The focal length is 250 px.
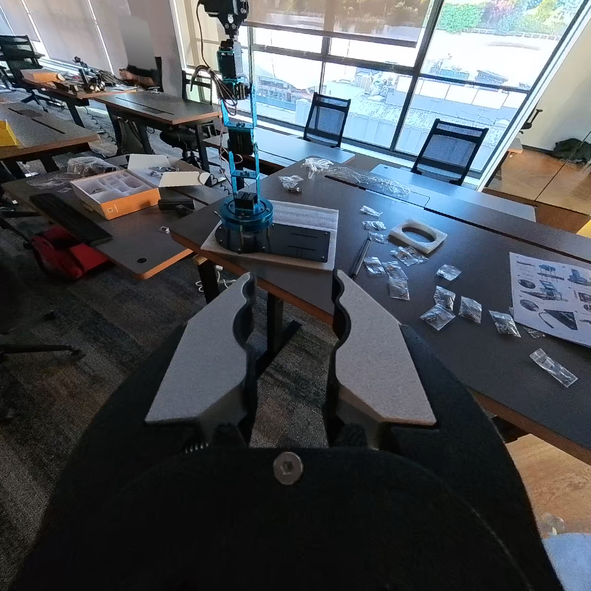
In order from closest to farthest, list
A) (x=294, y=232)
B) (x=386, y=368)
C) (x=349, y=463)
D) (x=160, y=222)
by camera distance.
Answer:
(x=349, y=463), (x=386, y=368), (x=294, y=232), (x=160, y=222)

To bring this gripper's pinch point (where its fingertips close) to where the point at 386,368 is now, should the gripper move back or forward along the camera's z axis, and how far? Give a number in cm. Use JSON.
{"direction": "back", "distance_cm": 7.7}

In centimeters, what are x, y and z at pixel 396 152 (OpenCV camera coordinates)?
(141.6, -199.2, 346.2)

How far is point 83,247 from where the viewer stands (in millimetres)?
1761

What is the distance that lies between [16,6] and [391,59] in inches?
271.60

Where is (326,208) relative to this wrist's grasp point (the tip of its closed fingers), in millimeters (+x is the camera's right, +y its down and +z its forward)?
(96, -253, 611)

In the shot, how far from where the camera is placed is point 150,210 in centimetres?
132.5

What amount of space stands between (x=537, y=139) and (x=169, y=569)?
13.112 feet

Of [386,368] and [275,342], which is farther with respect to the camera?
[275,342]

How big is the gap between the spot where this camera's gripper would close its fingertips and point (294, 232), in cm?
51.0

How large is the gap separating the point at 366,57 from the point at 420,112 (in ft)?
3.124

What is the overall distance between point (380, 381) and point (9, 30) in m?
8.737

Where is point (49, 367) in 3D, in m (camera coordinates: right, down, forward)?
(-1.402, 0.408, 1.412)

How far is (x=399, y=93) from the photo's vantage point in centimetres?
310.2

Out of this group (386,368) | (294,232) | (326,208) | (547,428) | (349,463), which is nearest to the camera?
(349,463)

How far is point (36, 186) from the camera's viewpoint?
139.2 centimetres

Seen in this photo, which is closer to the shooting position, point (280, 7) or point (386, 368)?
point (386, 368)

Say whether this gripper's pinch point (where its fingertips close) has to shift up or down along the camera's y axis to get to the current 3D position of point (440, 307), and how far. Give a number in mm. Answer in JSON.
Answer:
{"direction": "down", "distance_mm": 39}

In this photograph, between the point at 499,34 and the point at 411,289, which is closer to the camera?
the point at 411,289

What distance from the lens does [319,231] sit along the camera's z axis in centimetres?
65.6

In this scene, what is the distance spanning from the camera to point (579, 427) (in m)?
0.365

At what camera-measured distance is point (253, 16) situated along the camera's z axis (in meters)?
3.372

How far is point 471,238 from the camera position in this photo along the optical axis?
712 millimetres

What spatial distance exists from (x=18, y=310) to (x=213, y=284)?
872 mm

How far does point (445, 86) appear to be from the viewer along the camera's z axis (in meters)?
2.847

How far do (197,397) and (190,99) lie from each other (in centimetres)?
394.9

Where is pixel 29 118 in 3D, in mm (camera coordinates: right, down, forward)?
(-2148, -1425, 2001)
